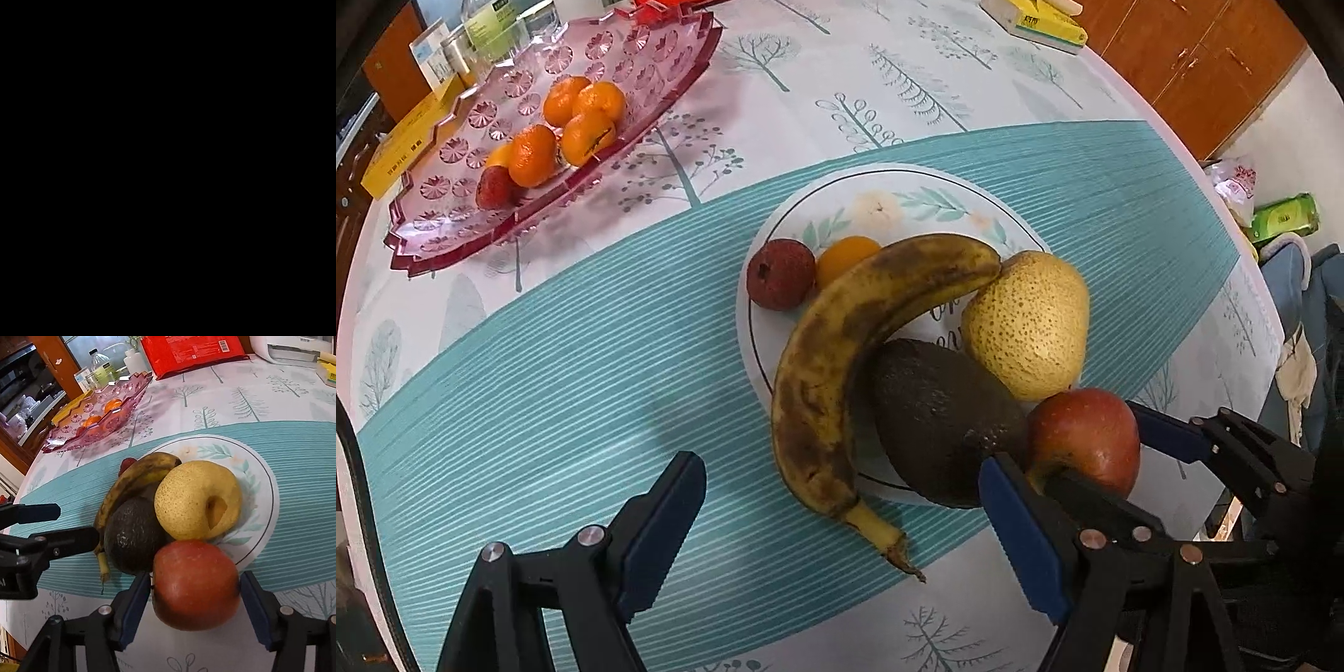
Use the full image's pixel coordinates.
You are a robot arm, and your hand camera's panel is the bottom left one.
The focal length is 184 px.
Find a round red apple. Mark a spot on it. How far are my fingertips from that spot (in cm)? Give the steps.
Where the fingertips would meet: at (196, 576), depth ~ 12.9 cm
Round red apple: at (196, 585), depth ~ 10.0 cm
Ahead = object depth - fingertip depth = 10.0 - 12.9 = -2.9 cm
Right of the fingertips ~ 0.0 cm
Down from the fingertips ~ -0.3 cm
Total distance = sqrt(ahead**2 + right**2 + down**2) = sqrt((-2.9)**2 + 0.0**2 + (-0.3)**2) = 2.9 cm
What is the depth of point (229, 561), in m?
0.116
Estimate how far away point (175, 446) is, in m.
0.243
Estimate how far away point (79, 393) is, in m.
0.522
